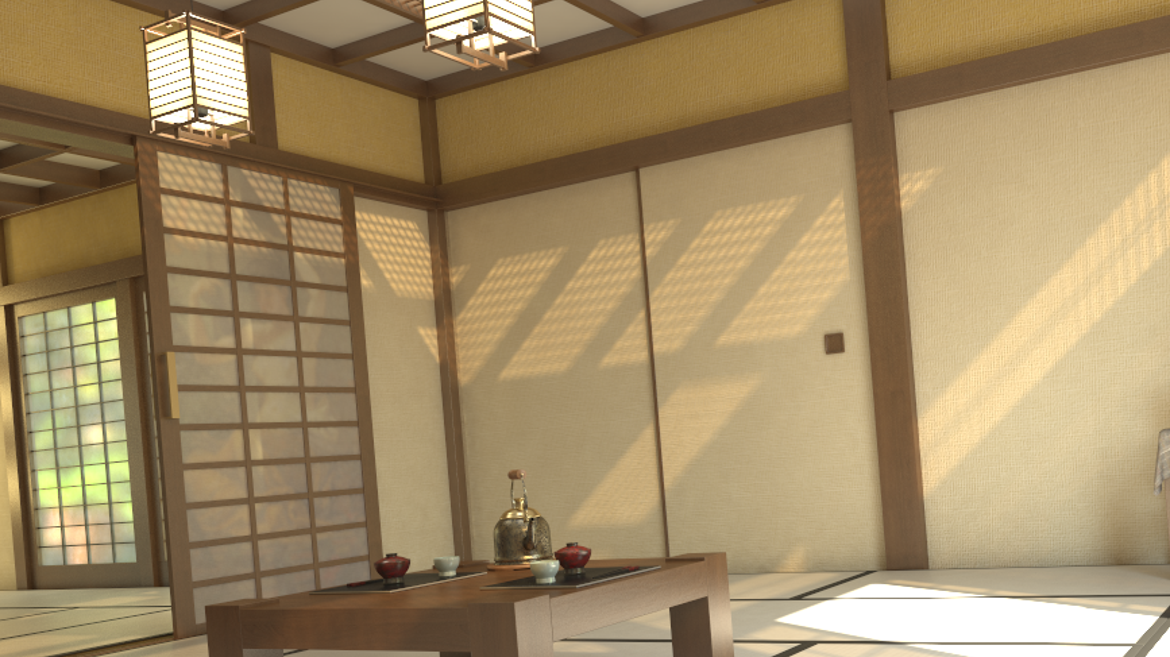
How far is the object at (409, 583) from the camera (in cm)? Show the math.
Endpoints: (327, 594), (483, 569)
Real size ≈ 44.5 cm
Size in pixels = √((483 - 327)² + (594 - 569)²) = 158 px
Focal length ≈ 1200 px
Depth = focal length × real size / size in pixels = 1200 × 44.5 / 158 = 338.0 cm
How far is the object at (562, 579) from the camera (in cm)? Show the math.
Endpoints: (498, 587), (654, 565)
Real size ≈ 41.2 cm
Size in pixels = √((654 - 498)² + (587 - 565)²) = 158 px
Depth = focal length × real size / size in pixels = 1200 × 41.2 / 158 = 312.9 cm
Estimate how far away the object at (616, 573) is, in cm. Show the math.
Endpoints: (591, 575), (642, 569)
Real size ≈ 13.2 cm
Size in pixels = √((642 - 591)² + (575 - 569)²) = 51 px
Depth = focal length × real size / size in pixels = 1200 × 13.2 / 51 = 310.6 cm
